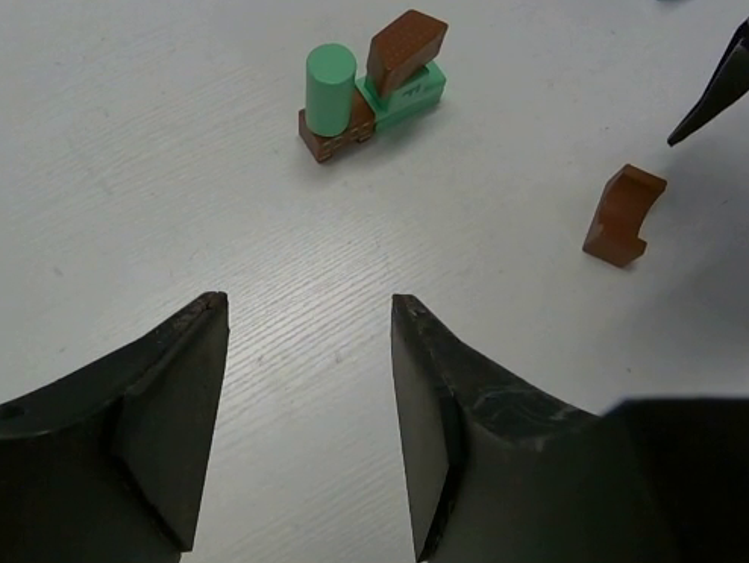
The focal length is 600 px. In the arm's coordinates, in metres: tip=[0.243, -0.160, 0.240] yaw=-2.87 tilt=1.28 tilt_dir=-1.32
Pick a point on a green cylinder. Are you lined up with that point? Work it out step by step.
Green cylinder: pixel (331, 62)
Going straight down, the gripper lands at: (293, 411)
Gap right in the image ≈ 0.014 m
Gap up in the image ≈ 0.185 m
Image right, in the arm's axes = (cos(yaw), sin(yaw)) = (cos(-2.87), sin(-2.87)) = (-0.963, -0.268)
Image up, in the arm's axes = (-sin(yaw), cos(yaw)) = (0.268, -0.963)
Move = gap right * image right + gap up * image up = 0.014 * (-0.963, -0.268) + 0.185 * (0.268, -0.963) = (0.036, -0.182) m
Target = tip + move = (0.243, -0.160) + (0.036, -0.182) = (0.279, -0.342) m
Distance to move = sqrt(0.036^2 + (-0.182)^2) = 0.186 m
Lined up (within 0.02 m)? 0.186 >= 0.02, so no
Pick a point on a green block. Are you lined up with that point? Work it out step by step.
Green block: pixel (422, 90)
Going straight down, the gripper lands at: (293, 411)
Gap right in the image ≈ 0.080 m
Gap up in the image ≈ 0.205 m
Image right, in the arm's axes = (cos(yaw), sin(yaw)) = (cos(-2.87), sin(-2.87)) = (-0.963, -0.268)
Image up, in the arm's axes = (-sin(yaw), cos(yaw)) = (0.268, -0.963)
Move = gap right * image right + gap up * image up = 0.080 * (-0.963, -0.268) + 0.205 * (0.268, -0.963) = (-0.022, -0.219) m
Target = tip + move = (0.243, -0.160) + (-0.022, -0.219) = (0.221, -0.379) m
Distance to move = sqrt((-0.022)^2 + (-0.219)^2) = 0.220 m
Lined up (within 0.02 m)? 0.220 >= 0.02, so no
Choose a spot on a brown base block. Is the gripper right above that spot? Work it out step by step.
Brown base block: pixel (361, 126)
Going straight down, the gripper lands at: (293, 411)
Gap right in the image ≈ 0.040 m
Gap up in the image ≈ 0.185 m
Image right, in the arm's axes = (cos(yaw), sin(yaw)) = (cos(-2.87), sin(-2.87)) = (-0.963, -0.268)
Image up, in the arm's axes = (-sin(yaw), cos(yaw)) = (0.268, -0.963)
Move = gap right * image right + gap up * image up = 0.040 * (-0.963, -0.268) + 0.185 * (0.268, -0.963) = (0.011, -0.189) m
Target = tip + move = (0.243, -0.160) + (0.011, -0.189) = (0.254, -0.349) m
Distance to move = sqrt(0.011^2 + (-0.189)^2) = 0.189 m
Lined up (within 0.02 m)? 0.189 >= 0.02, so no
